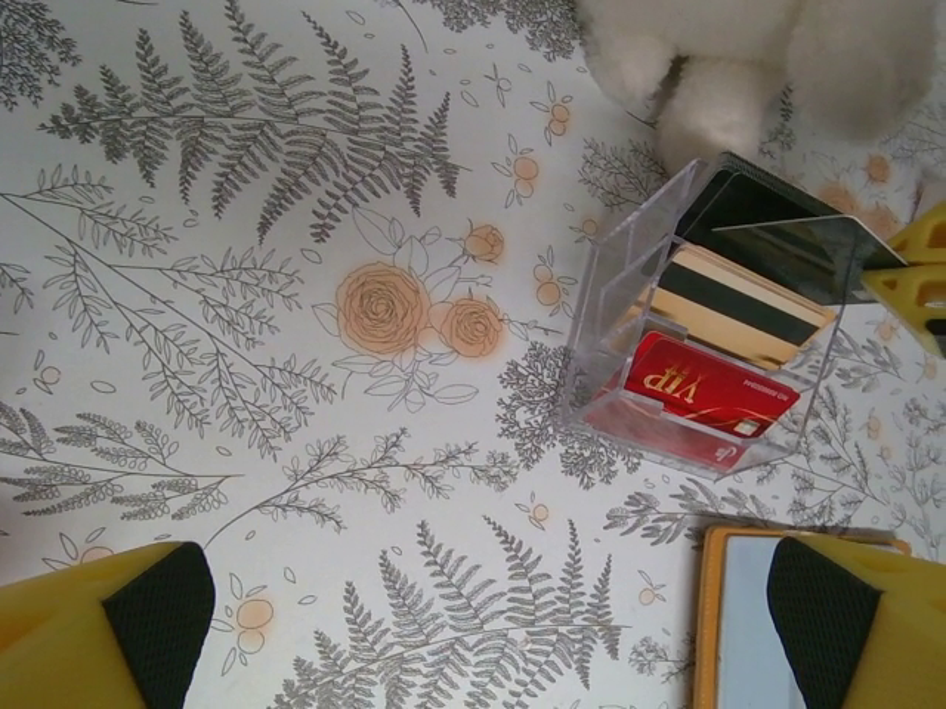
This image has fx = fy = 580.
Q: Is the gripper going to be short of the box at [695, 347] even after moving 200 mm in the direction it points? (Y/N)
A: N
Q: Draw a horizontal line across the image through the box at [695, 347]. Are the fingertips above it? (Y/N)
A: N
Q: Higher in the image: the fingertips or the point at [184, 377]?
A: the point at [184, 377]
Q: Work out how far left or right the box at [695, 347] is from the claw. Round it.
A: right: 4 in
